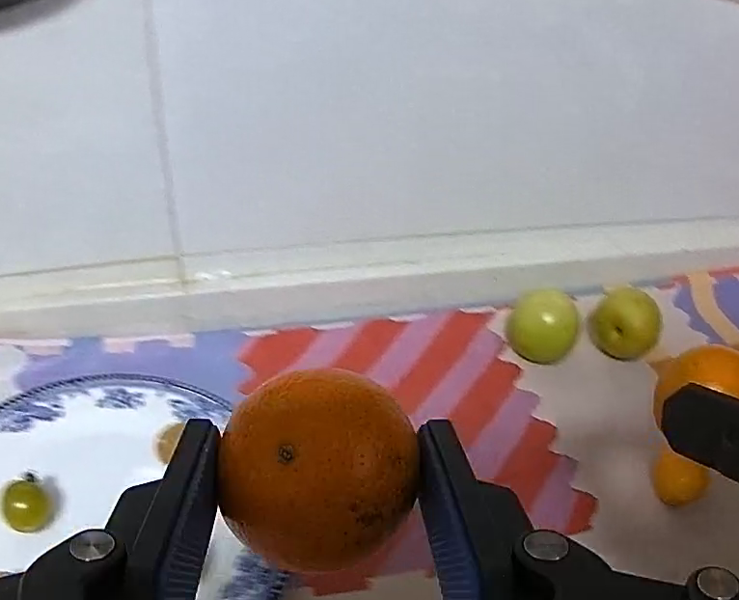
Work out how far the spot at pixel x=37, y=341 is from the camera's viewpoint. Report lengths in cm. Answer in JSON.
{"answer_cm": 35.6}

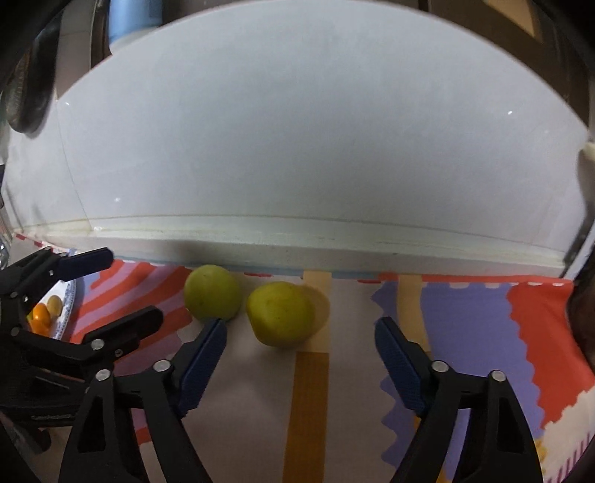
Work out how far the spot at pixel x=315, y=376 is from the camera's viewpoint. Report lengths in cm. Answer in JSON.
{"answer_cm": 15.0}

